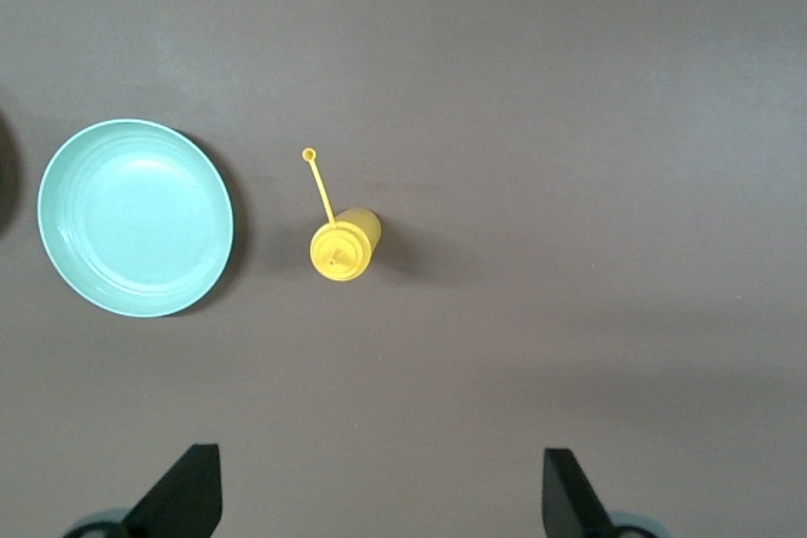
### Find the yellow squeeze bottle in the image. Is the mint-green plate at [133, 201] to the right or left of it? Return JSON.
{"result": "left"}

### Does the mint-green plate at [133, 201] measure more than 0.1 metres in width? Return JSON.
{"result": true}

